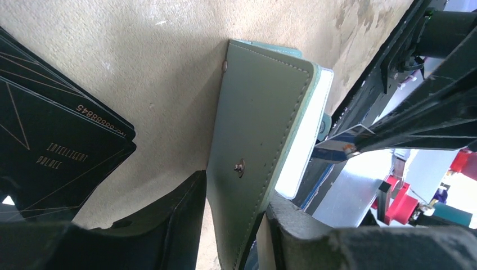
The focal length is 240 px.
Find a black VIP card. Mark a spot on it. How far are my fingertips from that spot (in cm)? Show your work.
Where the fingertips would meet: at (229, 176), depth ≈ 14.8 cm
Black VIP card: at (62, 152), depth ≈ 9.6 cm
Forward = object depth - fingertip depth = 9.6 - 14.8 = -5.2 cm
Right of the fingertips ≈ -6.4 cm
Down from the fingertips ≈ -1.8 cm
Straight-line distance = sqrt(forward^2 + right^2 + down^2) = sqrt((-5.2)^2 + (-6.4)^2 + (-1.8)^2) = 8.4 cm
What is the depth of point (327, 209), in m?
0.42
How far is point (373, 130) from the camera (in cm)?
19.6
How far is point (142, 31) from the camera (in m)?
0.11
